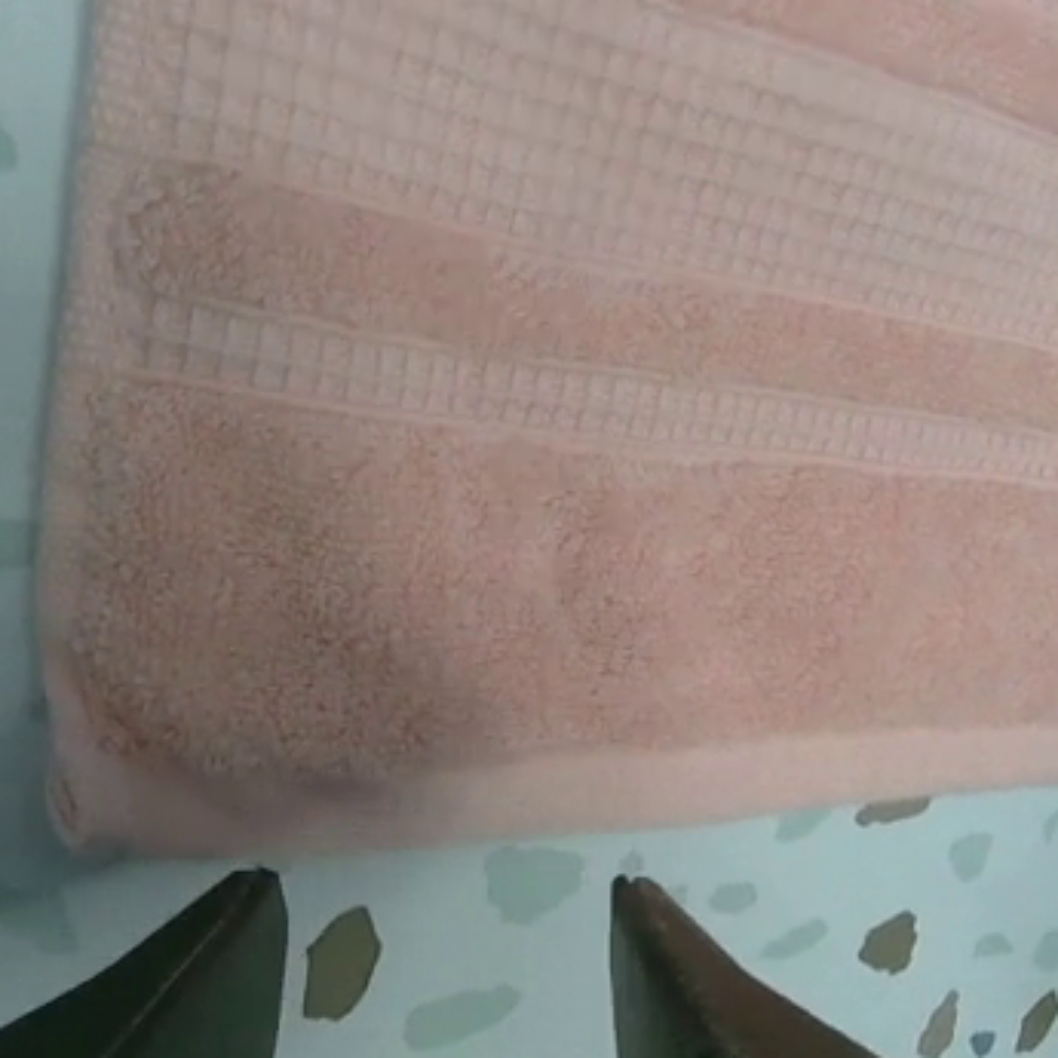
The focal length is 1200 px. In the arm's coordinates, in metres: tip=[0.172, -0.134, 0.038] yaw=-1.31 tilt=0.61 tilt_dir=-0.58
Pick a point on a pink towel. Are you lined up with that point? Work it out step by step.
Pink towel: pixel (648, 387)
Going straight down, the gripper lands at: (360, 795)
Gap right in the picture ≈ 0.045 m
Gap up in the picture ≈ 0.053 m
Picture right, in the arm's axes = (cos(yaw), sin(yaw)) = (cos(-1.31), sin(-1.31)) = (0.258, -0.966)
Picture up, in the arm's axes = (-sin(yaw), cos(yaw)) = (0.966, 0.258)
Move = gap right × picture right + gap up × picture up = 0.045 × (0.258, -0.966) + 0.053 × (0.966, 0.258) = (0.063, -0.030) m
Goal = tip + move = (0.172, -0.134) + (0.063, -0.030) = (0.235, -0.164) m
Distance to move = √(0.063² + (-0.030)²) = 0.070 m
Lined up (within 0.02 m)? 0.070 ≥ 0.02, so no
